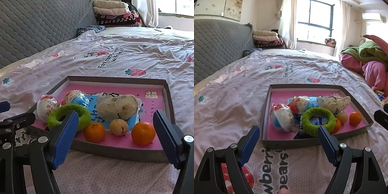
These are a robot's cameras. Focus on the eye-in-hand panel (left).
What would you say the width of the paler round fruit at (118, 127) is? Give it in inches.
1.3 inches
How far does the camera sit from the paler round fruit at (118, 127)? Give it in inches.
8.5 inches
